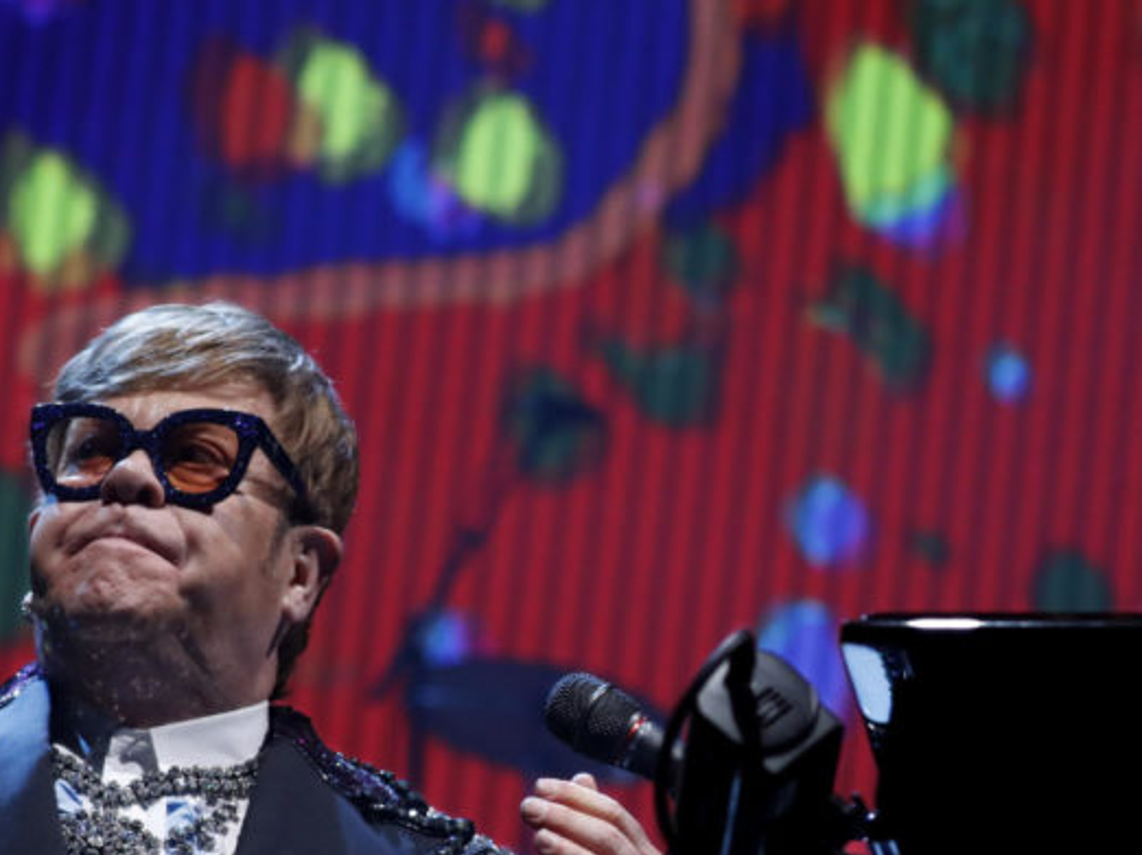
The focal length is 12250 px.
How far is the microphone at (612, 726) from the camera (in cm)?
701.5
